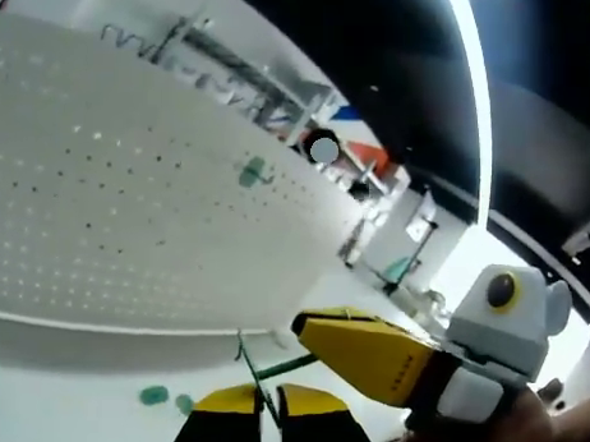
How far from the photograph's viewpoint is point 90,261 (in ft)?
0.872

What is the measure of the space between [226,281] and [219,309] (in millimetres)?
69

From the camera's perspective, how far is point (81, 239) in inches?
9.73

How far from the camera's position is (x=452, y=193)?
466.1cm

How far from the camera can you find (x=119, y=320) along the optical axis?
0.333 metres

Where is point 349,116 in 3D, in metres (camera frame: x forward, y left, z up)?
(3.825, -0.831, 1.567)

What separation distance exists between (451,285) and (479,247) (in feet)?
3.265

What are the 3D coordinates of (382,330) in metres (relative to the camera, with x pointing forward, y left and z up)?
(0.085, -0.031, -0.036)

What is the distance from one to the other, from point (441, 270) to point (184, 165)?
5.658 metres

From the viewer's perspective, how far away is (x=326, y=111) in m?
3.013

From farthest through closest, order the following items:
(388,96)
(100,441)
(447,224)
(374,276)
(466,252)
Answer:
(447,224)
(466,252)
(388,96)
(374,276)
(100,441)

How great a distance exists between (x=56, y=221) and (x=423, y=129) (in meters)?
4.033

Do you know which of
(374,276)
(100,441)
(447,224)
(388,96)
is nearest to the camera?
(100,441)

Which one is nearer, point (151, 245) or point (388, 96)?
point (151, 245)

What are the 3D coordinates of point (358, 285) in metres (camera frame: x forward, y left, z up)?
(1.732, -0.424, -0.416)

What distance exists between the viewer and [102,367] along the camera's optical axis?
0.264m

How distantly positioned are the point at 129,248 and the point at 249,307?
0.946 ft

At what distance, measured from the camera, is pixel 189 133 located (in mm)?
283

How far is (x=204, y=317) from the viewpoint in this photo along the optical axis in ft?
1.482

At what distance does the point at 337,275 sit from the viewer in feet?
5.328

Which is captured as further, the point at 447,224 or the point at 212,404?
the point at 447,224

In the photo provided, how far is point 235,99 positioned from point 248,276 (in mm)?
2724

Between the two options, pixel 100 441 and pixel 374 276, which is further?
pixel 374 276
